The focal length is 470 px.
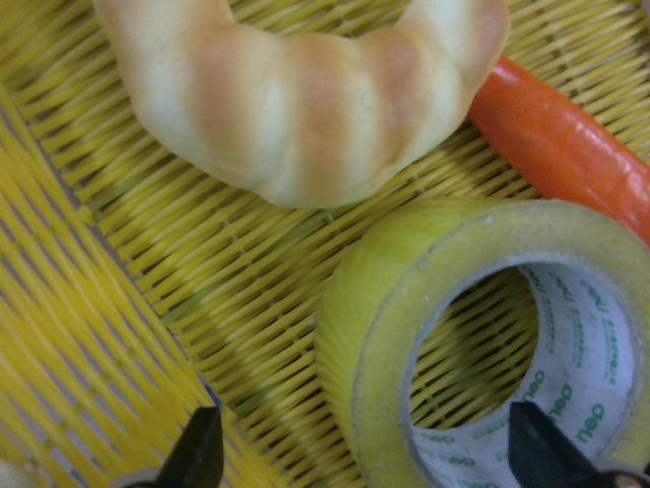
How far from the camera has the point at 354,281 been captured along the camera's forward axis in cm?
15.1

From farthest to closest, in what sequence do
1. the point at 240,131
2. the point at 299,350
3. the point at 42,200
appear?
1. the point at 299,350
2. the point at 42,200
3. the point at 240,131

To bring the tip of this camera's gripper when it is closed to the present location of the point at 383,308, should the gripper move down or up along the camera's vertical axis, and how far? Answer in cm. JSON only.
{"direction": "up", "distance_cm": 4.2}

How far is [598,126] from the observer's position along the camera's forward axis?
161 mm

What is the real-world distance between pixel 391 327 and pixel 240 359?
6.8 centimetres

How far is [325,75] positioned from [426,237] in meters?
0.052

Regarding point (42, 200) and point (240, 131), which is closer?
point (240, 131)

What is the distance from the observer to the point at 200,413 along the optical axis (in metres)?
0.138

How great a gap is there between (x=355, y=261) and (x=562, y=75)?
0.109 m

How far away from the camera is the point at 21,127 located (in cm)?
14.6

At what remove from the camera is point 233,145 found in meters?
0.126

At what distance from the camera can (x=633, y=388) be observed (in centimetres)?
15.2

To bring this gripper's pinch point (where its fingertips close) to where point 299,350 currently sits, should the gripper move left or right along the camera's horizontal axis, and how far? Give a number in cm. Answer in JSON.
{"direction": "left", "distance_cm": 2.3}

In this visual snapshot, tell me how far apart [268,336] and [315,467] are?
57mm

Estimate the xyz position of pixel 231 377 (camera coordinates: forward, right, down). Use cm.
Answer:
(17.2, -3.7, 5.0)

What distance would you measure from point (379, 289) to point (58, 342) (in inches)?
4.02

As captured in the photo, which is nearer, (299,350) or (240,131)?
(240,131)

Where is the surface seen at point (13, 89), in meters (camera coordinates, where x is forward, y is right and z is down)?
(0.145, -0.099, -0.047)

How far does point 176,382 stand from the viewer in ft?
0.529

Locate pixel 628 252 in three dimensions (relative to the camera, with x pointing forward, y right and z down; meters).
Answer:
(0.141, 0.089, 0.004)

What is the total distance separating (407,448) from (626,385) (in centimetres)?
7.8

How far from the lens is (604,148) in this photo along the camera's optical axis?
0.159m

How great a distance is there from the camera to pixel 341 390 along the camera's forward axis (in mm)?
143

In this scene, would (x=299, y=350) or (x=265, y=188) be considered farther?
(x=299, y=350)

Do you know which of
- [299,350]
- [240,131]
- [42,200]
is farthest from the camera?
[299,350]

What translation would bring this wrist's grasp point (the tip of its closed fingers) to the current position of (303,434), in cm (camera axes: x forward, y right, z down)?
(2.1, -2.2, 1.5)

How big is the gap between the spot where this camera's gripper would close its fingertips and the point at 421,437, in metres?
0.036
